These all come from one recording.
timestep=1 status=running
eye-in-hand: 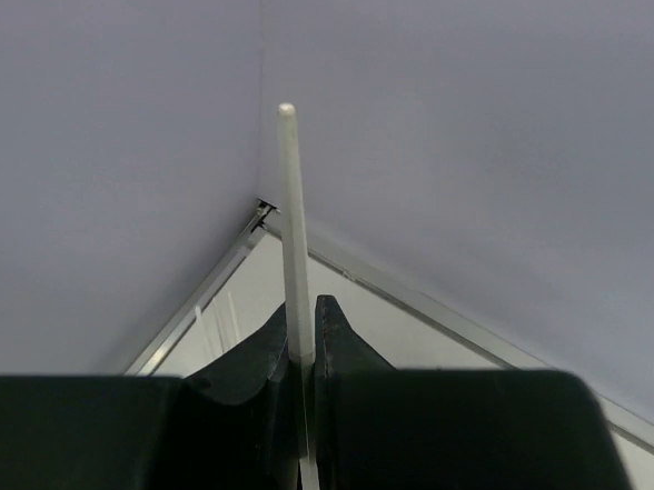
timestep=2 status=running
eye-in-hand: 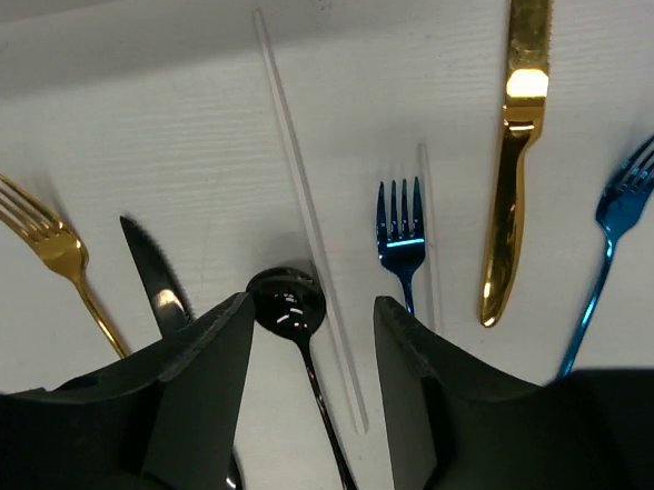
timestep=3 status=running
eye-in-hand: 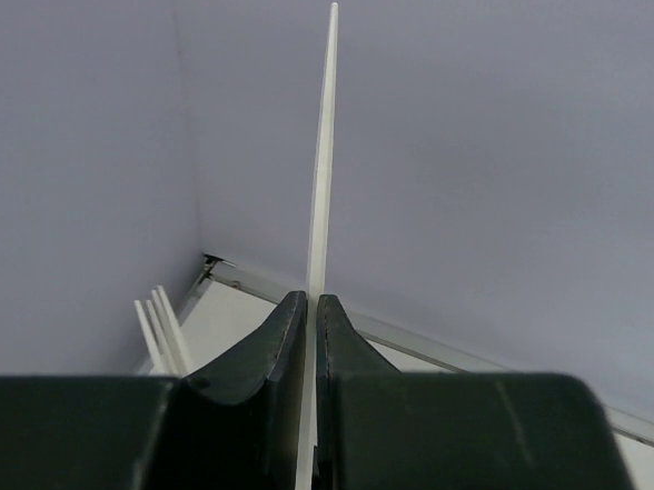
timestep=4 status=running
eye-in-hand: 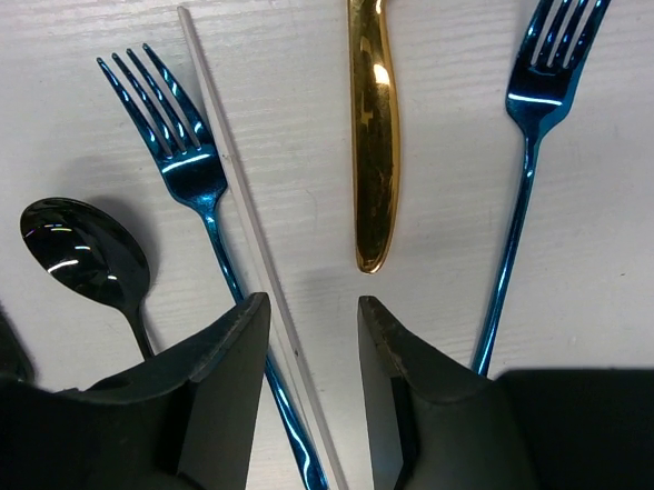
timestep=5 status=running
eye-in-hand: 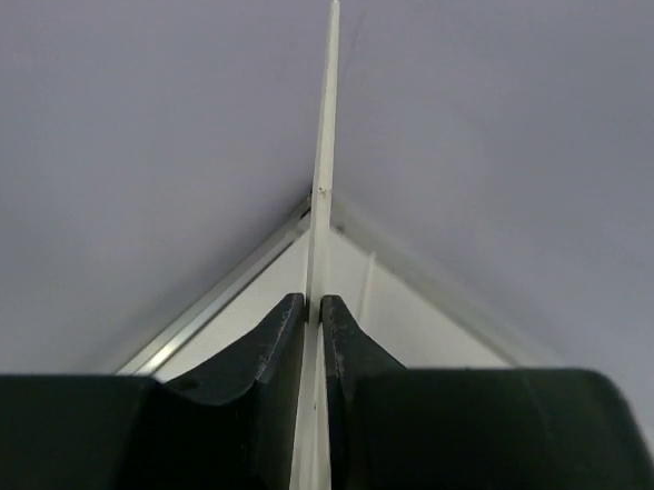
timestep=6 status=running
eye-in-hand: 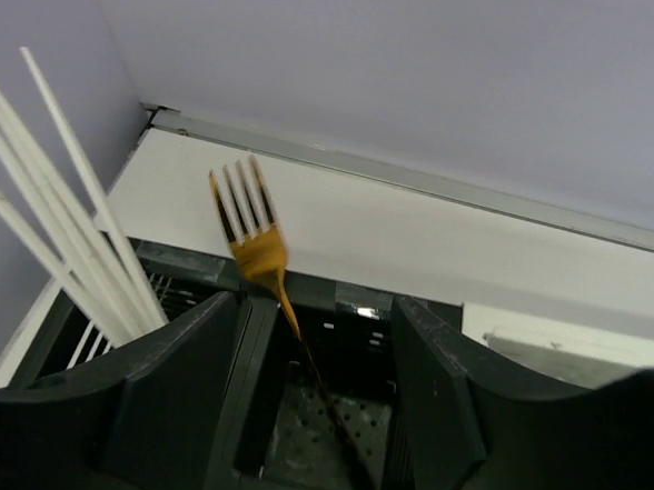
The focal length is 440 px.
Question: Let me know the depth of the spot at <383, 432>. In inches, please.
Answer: 11.3 inches.

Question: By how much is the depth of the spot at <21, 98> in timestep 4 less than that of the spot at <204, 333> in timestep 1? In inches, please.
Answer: 9.8 inches.

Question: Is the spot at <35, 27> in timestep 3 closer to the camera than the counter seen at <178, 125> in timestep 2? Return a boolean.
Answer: False

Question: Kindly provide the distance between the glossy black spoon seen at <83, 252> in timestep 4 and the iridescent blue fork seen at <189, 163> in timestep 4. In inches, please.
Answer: 1.9 inches.

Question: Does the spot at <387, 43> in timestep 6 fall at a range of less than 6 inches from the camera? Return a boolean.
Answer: False

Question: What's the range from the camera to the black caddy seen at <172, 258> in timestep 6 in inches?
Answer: 8.2 inches.

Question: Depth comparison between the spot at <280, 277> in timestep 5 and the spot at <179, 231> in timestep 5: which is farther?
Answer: The spot at <280, 277> in timestep 5.

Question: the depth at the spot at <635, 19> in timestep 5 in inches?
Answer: 8.8 inches.

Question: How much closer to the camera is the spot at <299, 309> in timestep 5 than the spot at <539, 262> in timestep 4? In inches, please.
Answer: 1.6 inches.

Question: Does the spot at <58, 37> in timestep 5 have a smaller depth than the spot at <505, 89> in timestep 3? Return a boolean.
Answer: True

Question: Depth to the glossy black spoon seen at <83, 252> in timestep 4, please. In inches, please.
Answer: 6.0 inches.

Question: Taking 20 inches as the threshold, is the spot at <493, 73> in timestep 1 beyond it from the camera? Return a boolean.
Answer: False

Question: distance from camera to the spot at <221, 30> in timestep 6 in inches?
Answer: 14.0 inches.

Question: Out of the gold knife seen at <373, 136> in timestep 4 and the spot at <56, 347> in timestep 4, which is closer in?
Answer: The gold knife seen at <373, 136> in timestep 4.

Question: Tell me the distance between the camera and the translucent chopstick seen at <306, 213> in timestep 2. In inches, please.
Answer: 8.4 inches.

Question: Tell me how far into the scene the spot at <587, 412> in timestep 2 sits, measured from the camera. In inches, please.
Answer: 1.2 inches.

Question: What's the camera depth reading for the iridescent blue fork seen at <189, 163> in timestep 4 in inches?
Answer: 6.2 inches.

